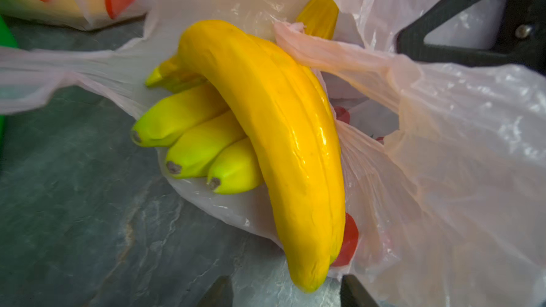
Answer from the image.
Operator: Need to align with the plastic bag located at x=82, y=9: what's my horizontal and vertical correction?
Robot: You'd go 22 cm left and 13 cm up.
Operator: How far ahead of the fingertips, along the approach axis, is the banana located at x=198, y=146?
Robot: 5 cm from the fingertips.
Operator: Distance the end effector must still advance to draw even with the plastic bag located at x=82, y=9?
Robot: That'd be 21 cm.
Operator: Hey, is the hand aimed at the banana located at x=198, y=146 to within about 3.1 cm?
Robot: no
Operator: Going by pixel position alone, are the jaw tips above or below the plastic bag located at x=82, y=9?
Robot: The jaw tips appear below the plastic bag located at x=82, y=9 in the photo.
